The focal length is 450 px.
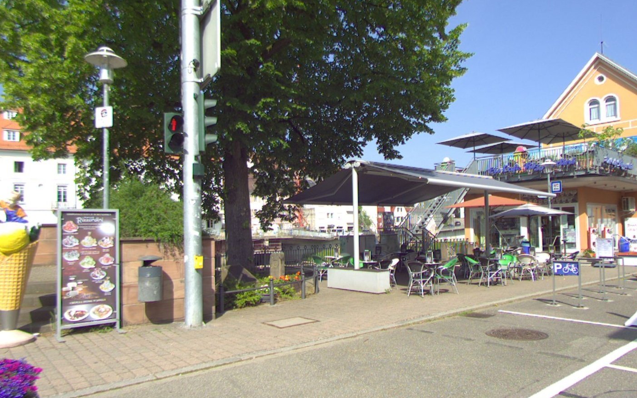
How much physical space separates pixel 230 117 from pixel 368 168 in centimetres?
399

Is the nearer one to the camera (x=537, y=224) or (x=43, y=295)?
(x=43, y=295)

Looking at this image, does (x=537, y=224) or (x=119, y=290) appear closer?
(x=119, y=290)

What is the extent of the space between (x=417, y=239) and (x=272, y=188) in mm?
8762

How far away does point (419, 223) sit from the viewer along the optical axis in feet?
70.6

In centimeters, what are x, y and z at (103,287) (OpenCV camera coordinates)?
(-313, 123, 650)

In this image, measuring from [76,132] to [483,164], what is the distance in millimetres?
19099

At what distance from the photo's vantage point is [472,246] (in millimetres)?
19617

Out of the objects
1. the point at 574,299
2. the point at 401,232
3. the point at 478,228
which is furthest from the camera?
the point at 478,228

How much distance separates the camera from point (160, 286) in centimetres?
705

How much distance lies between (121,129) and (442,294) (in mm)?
8640

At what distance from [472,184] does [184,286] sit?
297 inches

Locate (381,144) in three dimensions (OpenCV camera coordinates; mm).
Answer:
(1943, -1602, 13859)

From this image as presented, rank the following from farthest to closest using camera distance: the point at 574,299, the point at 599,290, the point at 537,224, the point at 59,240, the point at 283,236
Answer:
the point at 283,236, the point at 537,224, the point at 599,290, the point at 574,299, the point at 59,240

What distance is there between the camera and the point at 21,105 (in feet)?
24.1

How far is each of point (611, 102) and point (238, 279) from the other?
29.5m

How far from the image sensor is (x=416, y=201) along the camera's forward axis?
717 inches

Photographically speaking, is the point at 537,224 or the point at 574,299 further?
the point at 537,224

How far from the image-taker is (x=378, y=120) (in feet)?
42.6

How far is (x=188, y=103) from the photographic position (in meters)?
7.08

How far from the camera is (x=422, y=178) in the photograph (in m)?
11.1

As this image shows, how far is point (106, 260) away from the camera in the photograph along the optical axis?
6553 millimetres

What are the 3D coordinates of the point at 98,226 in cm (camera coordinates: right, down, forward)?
(-320, 38, 656)
